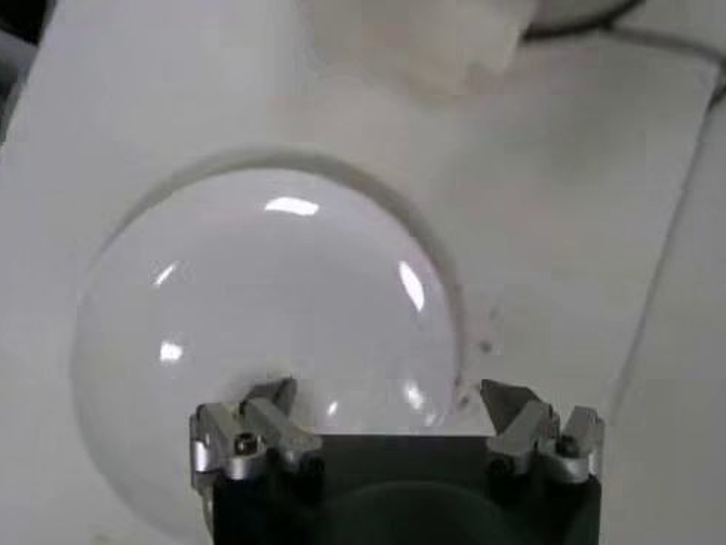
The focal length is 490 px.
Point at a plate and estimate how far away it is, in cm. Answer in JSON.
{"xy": [267, 280], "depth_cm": 41.5}
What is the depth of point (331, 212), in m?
0.411
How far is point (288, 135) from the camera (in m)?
0.425
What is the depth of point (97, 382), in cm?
38.4
